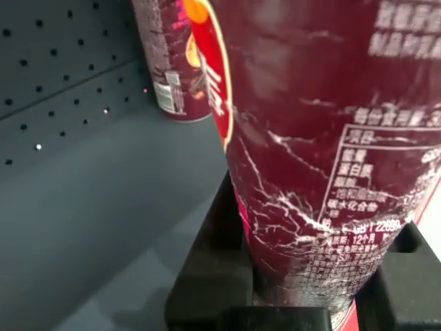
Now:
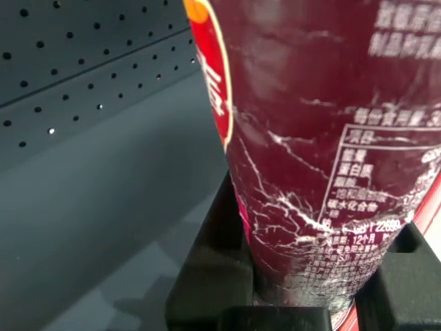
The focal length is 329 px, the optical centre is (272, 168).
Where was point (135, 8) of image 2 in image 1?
[118, 24]
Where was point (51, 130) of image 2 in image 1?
[38, 146]
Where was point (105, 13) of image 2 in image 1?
[88, 29]
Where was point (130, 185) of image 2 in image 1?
[119, 198]
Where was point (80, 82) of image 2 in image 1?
[66, 98]
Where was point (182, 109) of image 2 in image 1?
[169, 121]
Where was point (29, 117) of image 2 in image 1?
[15, 135]
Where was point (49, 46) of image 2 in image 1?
[33, 64]
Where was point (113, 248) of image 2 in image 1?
[103, 262]
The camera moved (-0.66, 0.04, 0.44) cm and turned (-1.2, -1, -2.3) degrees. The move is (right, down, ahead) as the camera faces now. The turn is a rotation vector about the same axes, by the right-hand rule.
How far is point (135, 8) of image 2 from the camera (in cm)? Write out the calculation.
Same point in image 1: (118, 24)
Lens distortion: small
With the camera's turn undone = (118, 24) rotated by (1.2, 1, 2.3) degrees = (130, 11)
Parallax in x = 130 − 135 = -5 px, too small to triangulate
Depth ≈ 30.8 cm
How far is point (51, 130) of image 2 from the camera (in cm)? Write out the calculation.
Same point in image 1: (38, 146)
Lens distortion: small
With the camera's turn undone = (38, 146) rotated by (1.2, 1, 2.3) degrees = (47, 130)
Parallax in x = 47 − 51 = -4 px, too small to triangulate
Depth ≈ 30.4 cm
